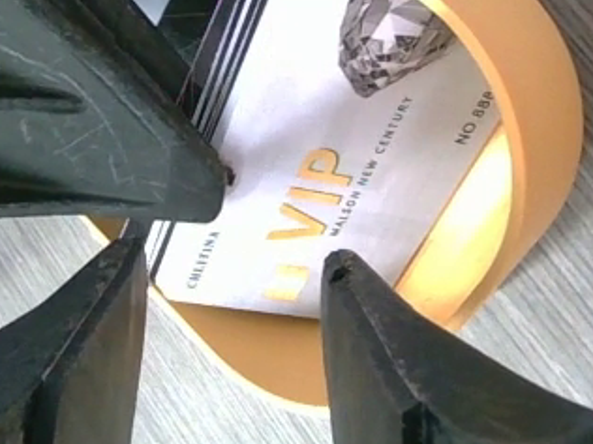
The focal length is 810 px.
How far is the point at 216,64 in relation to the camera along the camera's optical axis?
0.493 ft

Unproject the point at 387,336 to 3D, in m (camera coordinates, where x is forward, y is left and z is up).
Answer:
(0.099, -0.011, -0.014)

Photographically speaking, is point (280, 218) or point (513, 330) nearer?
point (280, 218)

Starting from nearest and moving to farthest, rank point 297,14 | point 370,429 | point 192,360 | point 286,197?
point 370,429 < point 297,14 < point 286,197 < point 192,360

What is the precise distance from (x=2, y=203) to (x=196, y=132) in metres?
0.038

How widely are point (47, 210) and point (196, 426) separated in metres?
0.143

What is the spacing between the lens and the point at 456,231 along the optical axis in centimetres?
17.4

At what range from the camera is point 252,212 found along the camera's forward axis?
0.166 metres

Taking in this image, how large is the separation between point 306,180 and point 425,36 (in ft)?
0.121

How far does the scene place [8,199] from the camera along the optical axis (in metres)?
0.147

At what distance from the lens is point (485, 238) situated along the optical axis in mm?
169

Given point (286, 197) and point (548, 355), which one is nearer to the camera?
point (286, 197)

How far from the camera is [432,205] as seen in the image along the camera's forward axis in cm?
17.2

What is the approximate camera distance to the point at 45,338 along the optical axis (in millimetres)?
96

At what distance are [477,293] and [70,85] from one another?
0.273ft

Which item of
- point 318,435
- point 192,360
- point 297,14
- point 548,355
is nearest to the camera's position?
point 297,14

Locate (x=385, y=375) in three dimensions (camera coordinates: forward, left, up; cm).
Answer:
(8.7, -0.9, -1.6)

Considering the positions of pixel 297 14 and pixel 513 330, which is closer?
pixel 297 14

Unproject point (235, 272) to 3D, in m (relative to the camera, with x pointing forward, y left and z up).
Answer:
(0.178, 0.014, -0.011)

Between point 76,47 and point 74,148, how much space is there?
0.021 meters

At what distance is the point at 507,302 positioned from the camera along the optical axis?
7.50 inches

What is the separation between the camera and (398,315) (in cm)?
10.6

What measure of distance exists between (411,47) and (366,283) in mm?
51
